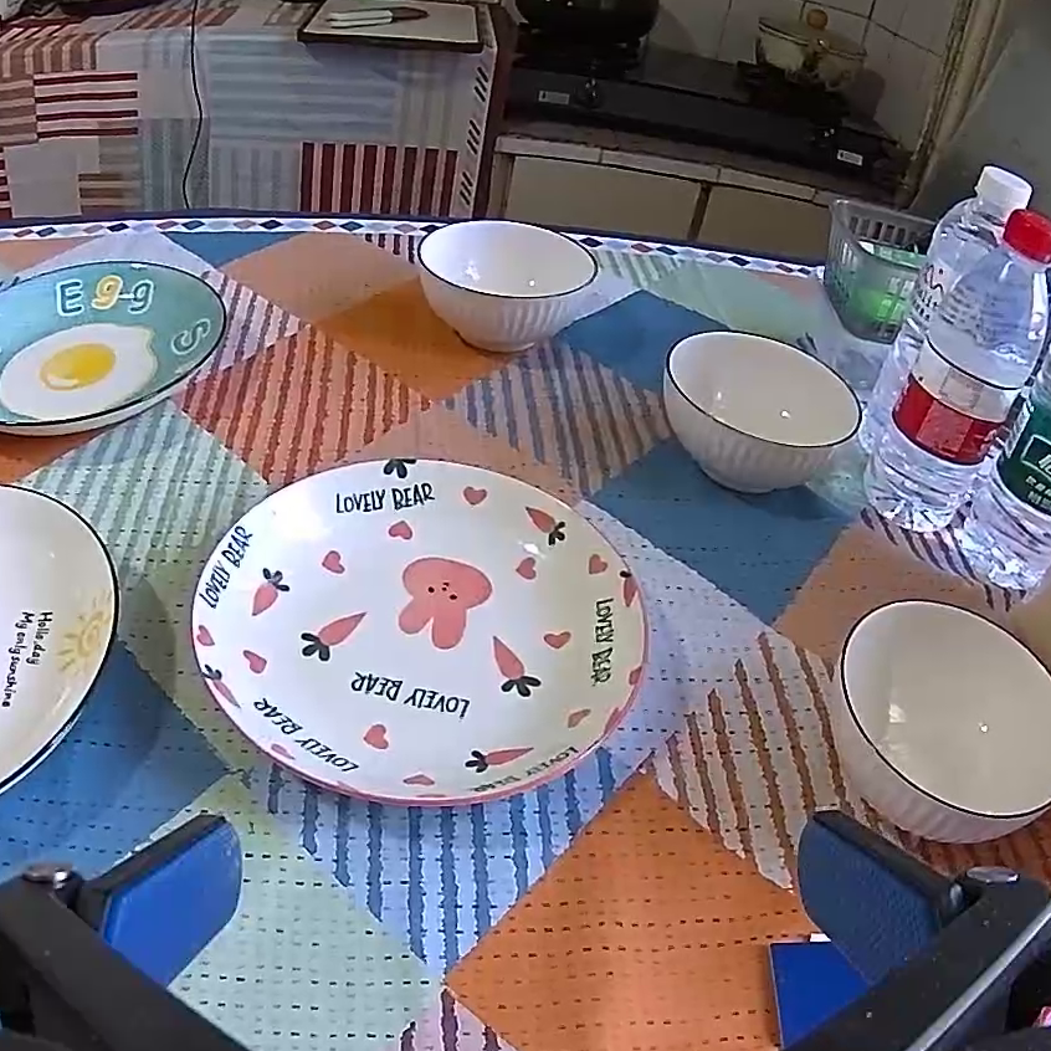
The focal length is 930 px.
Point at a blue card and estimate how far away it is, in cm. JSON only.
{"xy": [810, 980], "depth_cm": 33.1}
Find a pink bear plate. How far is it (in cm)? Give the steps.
Position in the image: (416, 626)
Endpoints: (191, 626), (646, 637)
Apparent span = sqrt((646 - 191)^2 + (637 - 626)^2) = 455 px
True span: about 20.0 cm
Depth = focal length * true span / apparent span = 930 * 20.0 / 455 = 40.9 cm
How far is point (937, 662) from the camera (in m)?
0.406
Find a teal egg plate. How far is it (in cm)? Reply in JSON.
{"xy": [75, 347], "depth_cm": 55.8}
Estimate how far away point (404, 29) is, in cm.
121.0
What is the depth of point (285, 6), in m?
1.315
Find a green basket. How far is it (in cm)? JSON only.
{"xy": [878, 272], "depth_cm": 56.2}
